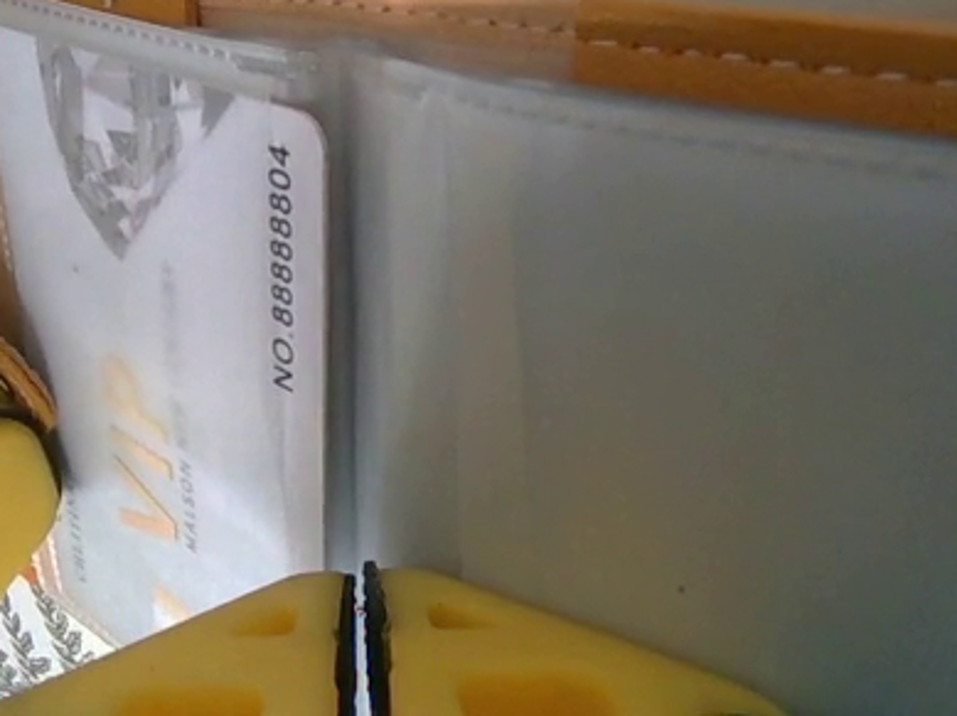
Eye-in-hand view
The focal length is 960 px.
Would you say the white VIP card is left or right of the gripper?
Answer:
From what I can see, left.
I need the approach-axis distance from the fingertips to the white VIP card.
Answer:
I'd say 0.9 inches.
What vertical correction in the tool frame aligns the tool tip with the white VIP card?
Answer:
Roughly 1.4 inches up.
